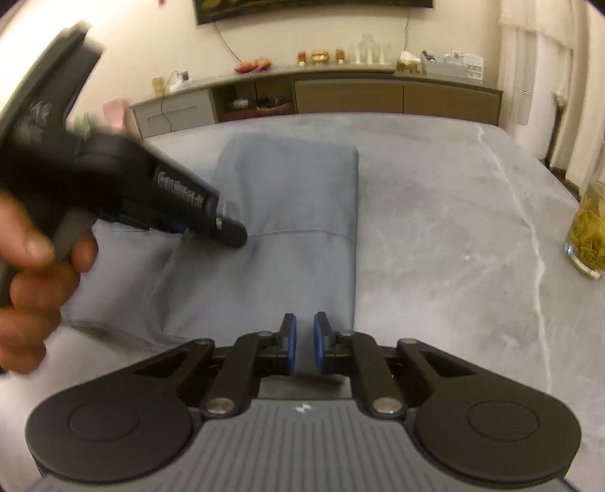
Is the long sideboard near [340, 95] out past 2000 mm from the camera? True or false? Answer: false
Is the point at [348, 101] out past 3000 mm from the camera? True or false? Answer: false
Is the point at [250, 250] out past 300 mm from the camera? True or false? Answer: false
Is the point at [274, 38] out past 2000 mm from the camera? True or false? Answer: false
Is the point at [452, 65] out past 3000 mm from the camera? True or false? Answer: false
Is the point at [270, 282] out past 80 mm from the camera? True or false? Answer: true
